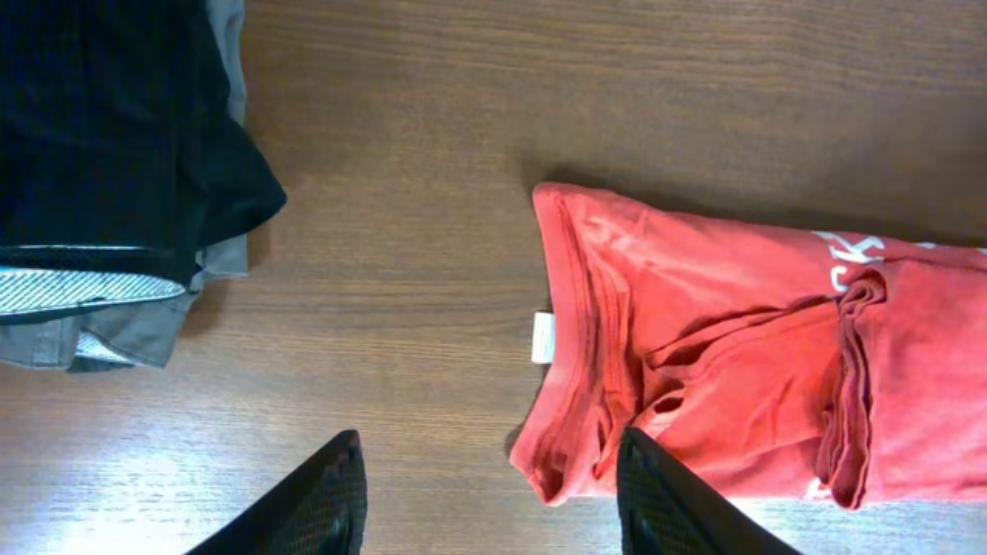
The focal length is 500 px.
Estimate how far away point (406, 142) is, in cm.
31.6
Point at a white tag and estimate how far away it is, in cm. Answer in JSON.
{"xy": [543, 339], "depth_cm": 33.4}
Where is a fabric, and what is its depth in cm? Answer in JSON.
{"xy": [114, 91], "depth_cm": 20.2}
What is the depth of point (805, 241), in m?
0.31
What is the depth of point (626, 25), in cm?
31.4
